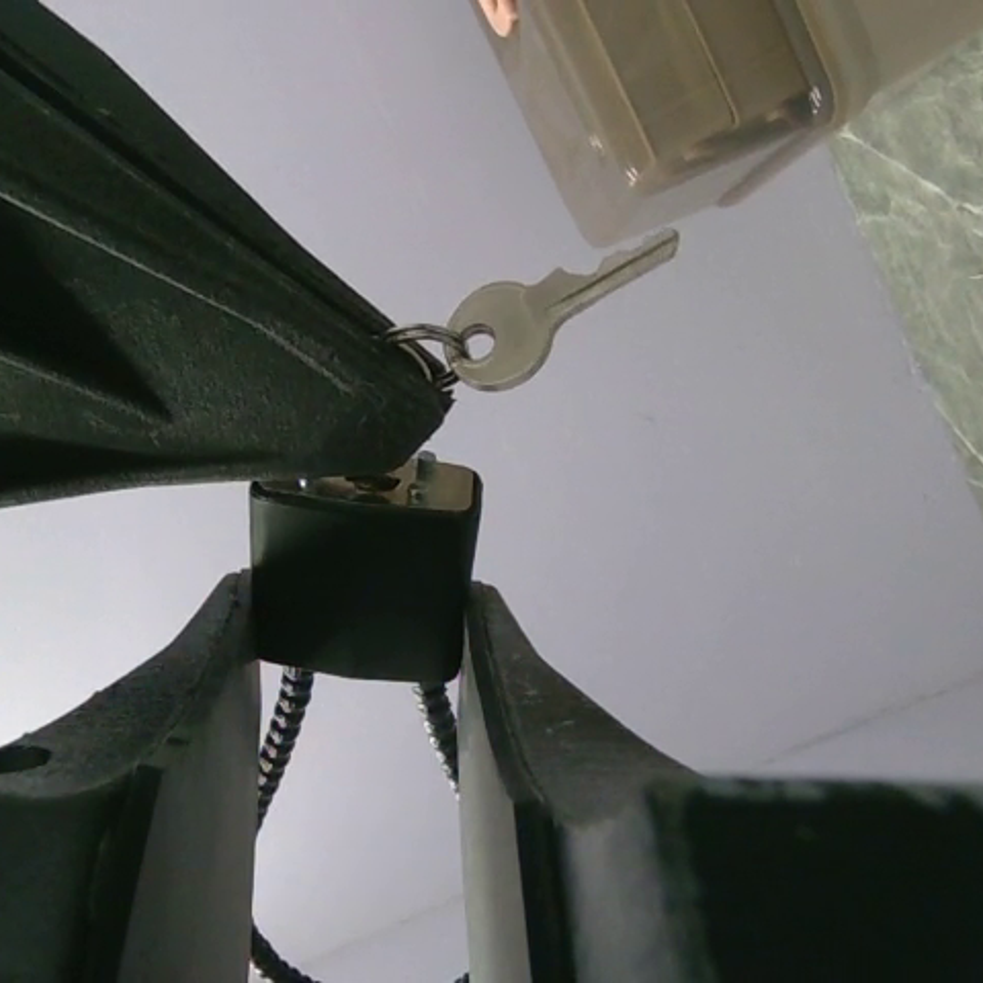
If the arm carries something sideways from the black padlock to the silver key located at [515, 312], which direction does it move across the picture, left or right?
Options: left | right
right

To shift the view from the black padlock toward the silver key located at [515, 312], should the camera pan left or right?
Options: right | left
right

